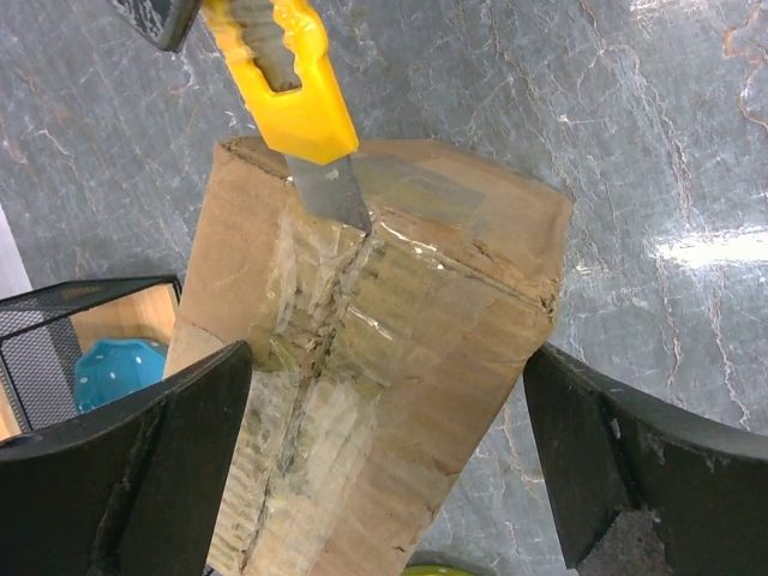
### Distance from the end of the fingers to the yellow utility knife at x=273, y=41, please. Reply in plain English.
Measured at the fingertips, my distance to the yellow utility knife at x=273, y=41 is 9 cm.

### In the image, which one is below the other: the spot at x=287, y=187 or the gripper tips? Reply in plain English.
In the image, the gripper tips are below the spot at x=287, y=187.

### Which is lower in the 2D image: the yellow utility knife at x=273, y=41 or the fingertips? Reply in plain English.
In the 2D image, the fingertips appear lower than the yellow utility knife at x=273, y=41.

